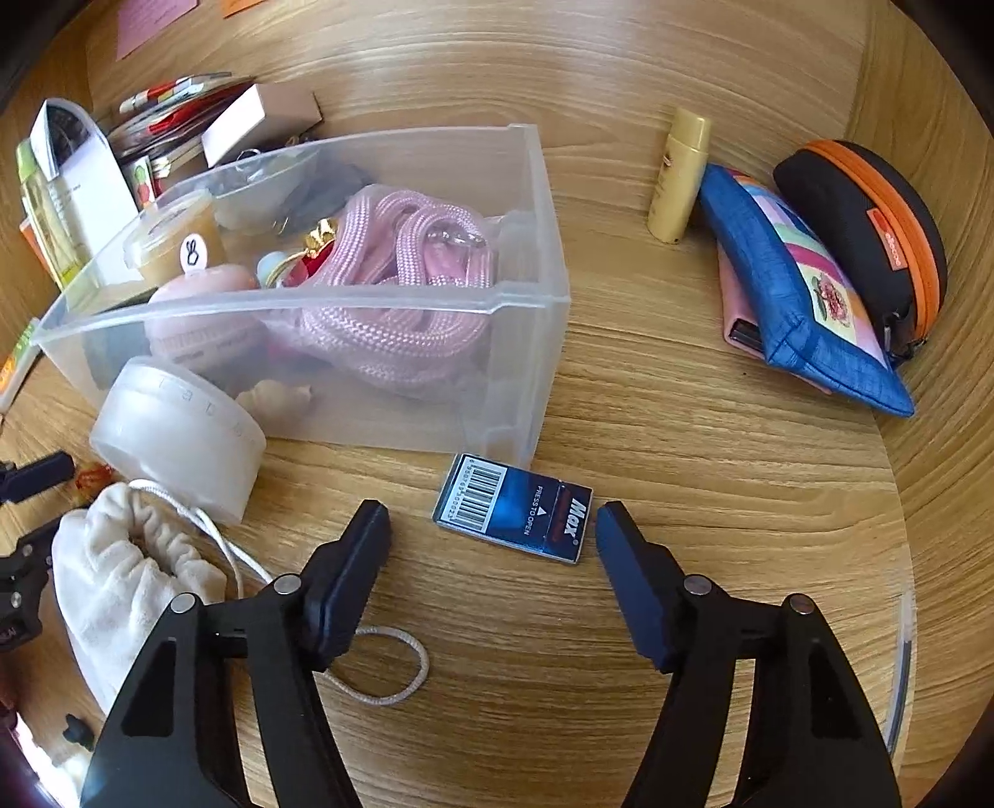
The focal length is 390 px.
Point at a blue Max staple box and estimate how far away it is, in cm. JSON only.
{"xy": [516, 510], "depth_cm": 11.9}
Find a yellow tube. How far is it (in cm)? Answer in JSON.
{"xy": [678, 174], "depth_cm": 19.3}
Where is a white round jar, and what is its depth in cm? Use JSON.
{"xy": [181, 436], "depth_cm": 8.6}
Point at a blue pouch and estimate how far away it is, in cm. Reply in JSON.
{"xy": [802, 293], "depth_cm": 11.8}
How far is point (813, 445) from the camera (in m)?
0.142
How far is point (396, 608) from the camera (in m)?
0.106
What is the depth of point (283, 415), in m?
0.121
